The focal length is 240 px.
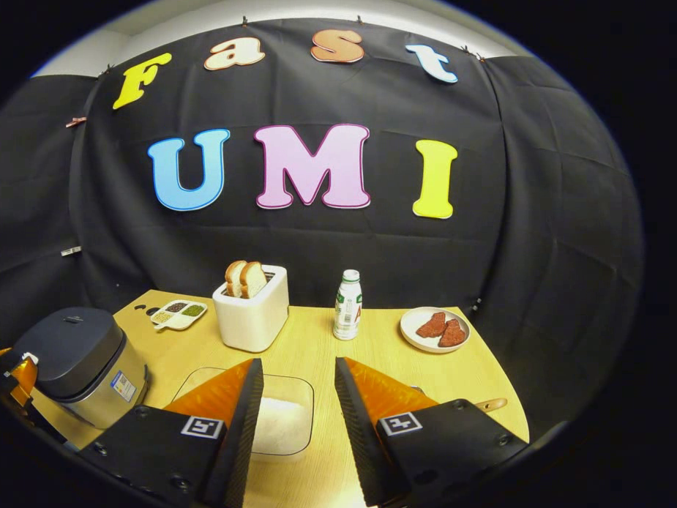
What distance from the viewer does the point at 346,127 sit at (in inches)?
26.81

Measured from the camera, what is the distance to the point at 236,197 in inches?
27.72

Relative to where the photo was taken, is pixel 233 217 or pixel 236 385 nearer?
pixel 236 385

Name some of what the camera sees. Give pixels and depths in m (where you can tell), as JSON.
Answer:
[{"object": "bottle", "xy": [348, 304], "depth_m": 0.543}, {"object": "small divided dish", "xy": [179, 314], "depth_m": 0.560}, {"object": "white toaster", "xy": [250, 318], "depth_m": 0.452}, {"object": "plate", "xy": [413, 326], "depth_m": 0.629}, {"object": "rice cooker", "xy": [78, 361]}, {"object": "desk", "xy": [367, 353], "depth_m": 0.528}]

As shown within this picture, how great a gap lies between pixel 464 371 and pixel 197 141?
3.566 ft

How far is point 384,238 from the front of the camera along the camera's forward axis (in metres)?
0.805

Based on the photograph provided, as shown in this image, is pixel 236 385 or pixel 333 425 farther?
pixel 333 425

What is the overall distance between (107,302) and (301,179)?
1.011 meters

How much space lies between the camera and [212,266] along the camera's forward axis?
2.501 ft

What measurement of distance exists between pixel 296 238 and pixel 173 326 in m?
0.497

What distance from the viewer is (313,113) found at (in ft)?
2.138

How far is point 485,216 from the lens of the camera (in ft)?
2.701

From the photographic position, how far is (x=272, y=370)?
441 mm

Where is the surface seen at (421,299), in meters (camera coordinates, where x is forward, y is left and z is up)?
(0.891, -0.337, -0.199)

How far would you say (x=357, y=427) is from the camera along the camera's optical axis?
0.073 m

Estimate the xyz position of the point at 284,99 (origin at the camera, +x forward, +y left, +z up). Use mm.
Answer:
(620, 151, 596)

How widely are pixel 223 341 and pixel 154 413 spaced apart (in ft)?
1.693

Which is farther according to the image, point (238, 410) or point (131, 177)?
point (131, 177)
